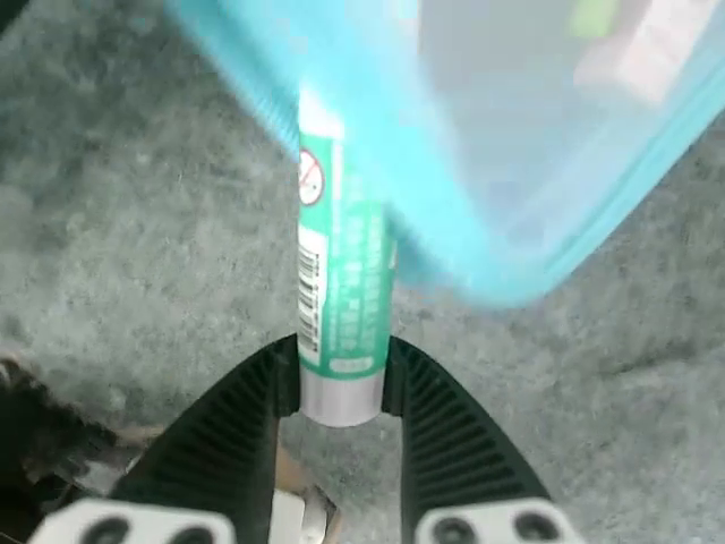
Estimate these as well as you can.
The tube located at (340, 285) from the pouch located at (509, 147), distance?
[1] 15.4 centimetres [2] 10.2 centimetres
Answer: 2
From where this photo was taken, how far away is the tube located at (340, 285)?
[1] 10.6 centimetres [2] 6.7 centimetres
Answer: 1
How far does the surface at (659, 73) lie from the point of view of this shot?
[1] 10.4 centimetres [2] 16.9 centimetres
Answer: 2
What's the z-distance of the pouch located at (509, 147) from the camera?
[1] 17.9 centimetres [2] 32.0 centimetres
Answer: 1
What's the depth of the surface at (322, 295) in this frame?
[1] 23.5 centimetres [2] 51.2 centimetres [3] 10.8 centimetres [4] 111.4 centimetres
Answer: 3
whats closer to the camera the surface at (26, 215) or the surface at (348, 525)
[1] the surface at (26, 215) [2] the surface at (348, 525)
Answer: 1
